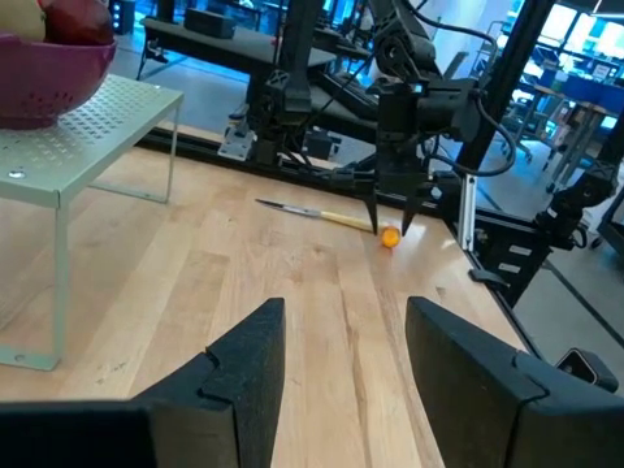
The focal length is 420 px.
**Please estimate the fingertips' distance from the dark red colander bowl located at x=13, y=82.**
27.8 cm

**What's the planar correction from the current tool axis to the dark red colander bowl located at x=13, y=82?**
left 19.7 cm / up 5.8 cm

